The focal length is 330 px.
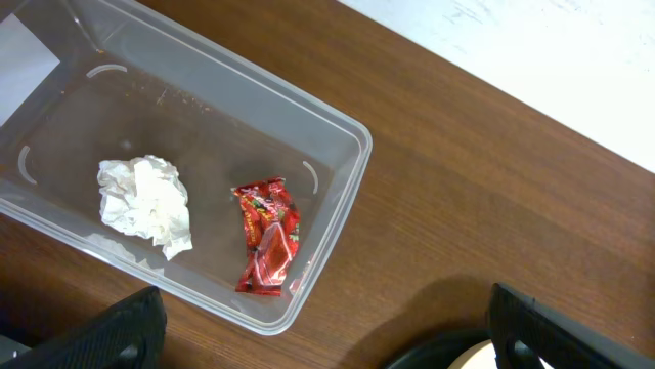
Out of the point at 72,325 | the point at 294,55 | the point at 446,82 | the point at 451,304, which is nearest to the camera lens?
the point at 72,325

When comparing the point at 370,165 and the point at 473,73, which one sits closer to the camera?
the point at 370,165

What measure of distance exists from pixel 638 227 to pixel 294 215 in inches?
18.81

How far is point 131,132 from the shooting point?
34.2 cm

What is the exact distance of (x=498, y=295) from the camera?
0.090 m

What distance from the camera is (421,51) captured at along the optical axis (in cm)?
44.9

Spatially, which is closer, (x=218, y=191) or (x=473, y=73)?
(x=218, y=191)

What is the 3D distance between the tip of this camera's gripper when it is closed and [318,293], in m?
0.259

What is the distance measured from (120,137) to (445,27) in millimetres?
393

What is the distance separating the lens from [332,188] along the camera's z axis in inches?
14.24

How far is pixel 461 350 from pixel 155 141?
388 mm

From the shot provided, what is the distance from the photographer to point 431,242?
0.383m

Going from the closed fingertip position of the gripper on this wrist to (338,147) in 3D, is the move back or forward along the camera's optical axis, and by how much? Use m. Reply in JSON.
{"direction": "forward", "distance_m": 0.232}

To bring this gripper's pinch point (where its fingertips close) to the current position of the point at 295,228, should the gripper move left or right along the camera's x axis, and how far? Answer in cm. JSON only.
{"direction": "left", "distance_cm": 3.1}

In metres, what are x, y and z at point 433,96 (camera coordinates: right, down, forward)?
(0.138, -0.116, 0.435)

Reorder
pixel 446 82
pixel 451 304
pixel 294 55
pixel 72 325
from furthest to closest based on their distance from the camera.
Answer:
1. pixel 446 82
2. pixel 294 55
3. pixel 451 304
4. pixel 72 325

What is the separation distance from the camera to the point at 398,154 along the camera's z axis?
0.404 metres

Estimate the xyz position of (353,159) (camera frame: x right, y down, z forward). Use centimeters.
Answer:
(2.2, -2.3, 29.7)

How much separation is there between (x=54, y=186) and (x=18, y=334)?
131 millimetres

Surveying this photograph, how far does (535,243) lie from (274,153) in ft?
1.113

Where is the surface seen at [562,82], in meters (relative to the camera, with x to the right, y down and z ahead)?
(0.291, -0.128, 0.409)

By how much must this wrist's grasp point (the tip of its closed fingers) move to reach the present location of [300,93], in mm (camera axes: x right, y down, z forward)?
(-24, -115, 199)

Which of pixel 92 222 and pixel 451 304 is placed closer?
pixel 92 222

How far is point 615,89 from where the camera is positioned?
0.389 meters

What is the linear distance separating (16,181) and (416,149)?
0.415 m

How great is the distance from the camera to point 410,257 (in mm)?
373

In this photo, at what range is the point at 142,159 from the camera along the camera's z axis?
291mm
